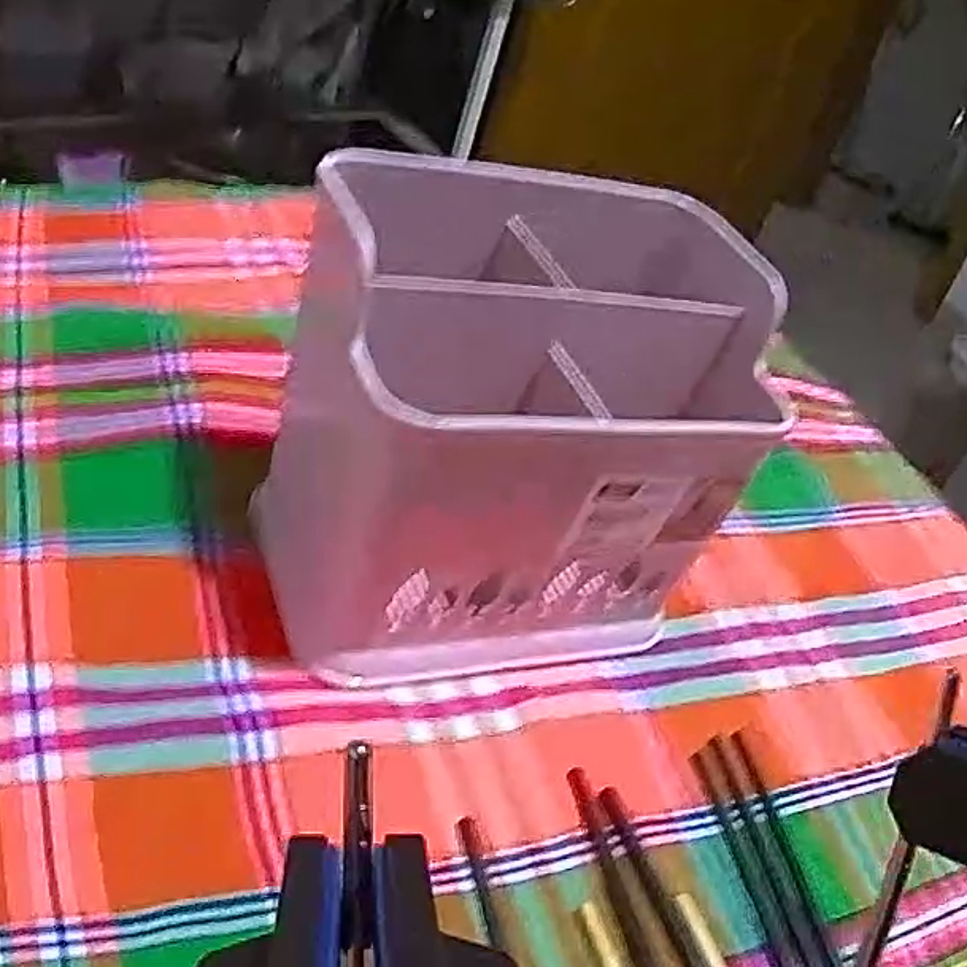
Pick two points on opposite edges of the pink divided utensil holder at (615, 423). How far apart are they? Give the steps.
True span ≈ 17.2 cm
Edges: (492, 669), (558, 175)
Span in the image = sqrt((558 - 492)^2 + (669 - 175)^2) = 498 px
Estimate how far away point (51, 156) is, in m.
1.42
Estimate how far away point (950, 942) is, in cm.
29.4
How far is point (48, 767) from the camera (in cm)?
27.1
